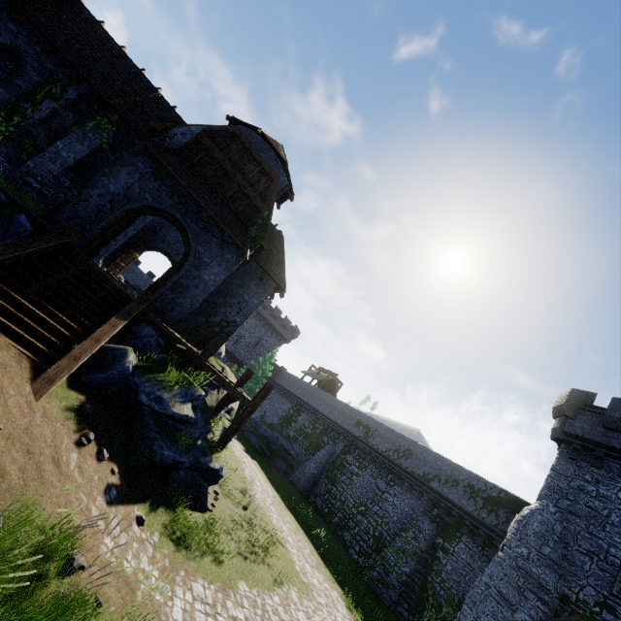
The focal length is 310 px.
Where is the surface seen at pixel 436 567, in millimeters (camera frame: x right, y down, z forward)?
(8283, 16919, 20469)

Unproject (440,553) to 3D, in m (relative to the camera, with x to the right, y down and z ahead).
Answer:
(8.71, 16.34, 20.88)

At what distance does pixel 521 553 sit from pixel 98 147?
2870 cm

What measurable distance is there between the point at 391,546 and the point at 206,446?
18.1 m

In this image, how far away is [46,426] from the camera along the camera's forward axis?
20.0ft

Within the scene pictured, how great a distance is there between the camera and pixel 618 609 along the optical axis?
41.8 ft

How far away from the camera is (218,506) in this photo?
12867mm

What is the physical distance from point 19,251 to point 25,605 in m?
7.80

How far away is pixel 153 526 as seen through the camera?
835cm

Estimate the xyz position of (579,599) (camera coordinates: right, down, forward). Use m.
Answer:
(11.78, 12.63, 13.59)

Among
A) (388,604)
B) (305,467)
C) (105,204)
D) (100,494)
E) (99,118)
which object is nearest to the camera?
(100,494)

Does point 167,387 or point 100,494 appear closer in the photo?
point 100,494

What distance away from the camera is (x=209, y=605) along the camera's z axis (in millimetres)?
7492

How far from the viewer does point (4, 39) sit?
43.9ft

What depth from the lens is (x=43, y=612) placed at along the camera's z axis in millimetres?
4441

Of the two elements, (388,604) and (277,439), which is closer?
(388,604)

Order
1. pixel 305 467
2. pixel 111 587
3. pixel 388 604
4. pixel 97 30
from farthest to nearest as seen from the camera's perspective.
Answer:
pixel 305 467 → pixel 388 604 → pixel 97 30 → pixel 111 587

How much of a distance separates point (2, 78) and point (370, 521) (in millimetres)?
35375

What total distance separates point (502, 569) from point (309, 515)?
1394 centimetres

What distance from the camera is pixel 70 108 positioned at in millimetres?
14469

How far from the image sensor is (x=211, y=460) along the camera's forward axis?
1121 centimetres

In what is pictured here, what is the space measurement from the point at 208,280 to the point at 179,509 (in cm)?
906

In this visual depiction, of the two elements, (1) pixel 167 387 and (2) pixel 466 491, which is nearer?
(1) pixel 167 387
